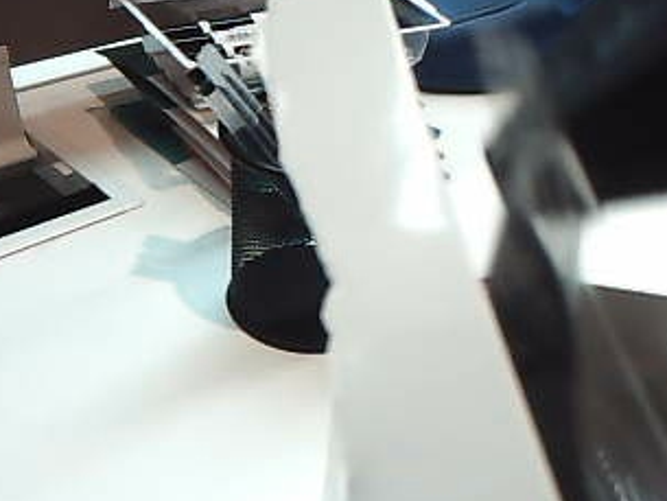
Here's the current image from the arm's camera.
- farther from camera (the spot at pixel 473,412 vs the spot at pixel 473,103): the spot at pixel 473,103
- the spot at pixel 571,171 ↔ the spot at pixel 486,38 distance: 59 centimetres
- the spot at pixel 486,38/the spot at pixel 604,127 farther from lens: the spot at pixel 486,38
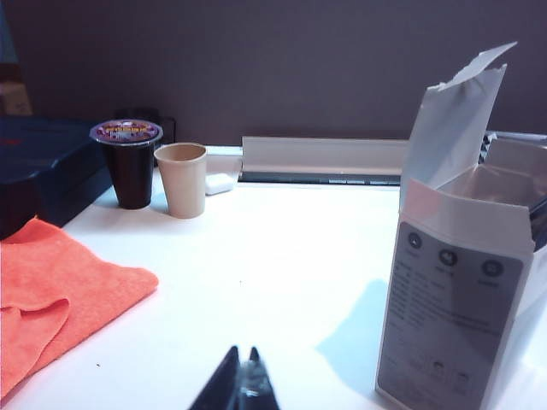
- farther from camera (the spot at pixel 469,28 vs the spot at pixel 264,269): the spot at pixel 469,28
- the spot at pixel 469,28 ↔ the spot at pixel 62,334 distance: 75 centimetres
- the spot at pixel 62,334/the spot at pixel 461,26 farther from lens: the spot at pixel 461,26
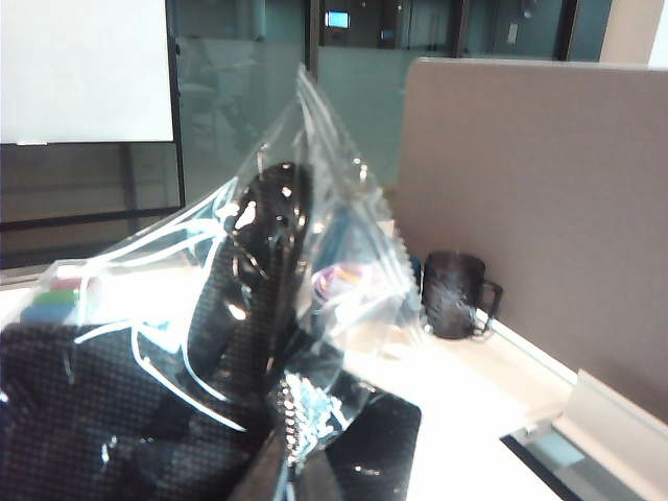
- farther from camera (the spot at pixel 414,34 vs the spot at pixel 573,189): the spot at pixel 414,34
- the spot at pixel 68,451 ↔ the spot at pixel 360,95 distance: 311 centimetres
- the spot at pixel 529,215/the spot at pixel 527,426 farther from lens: the spot at pixel 529,215
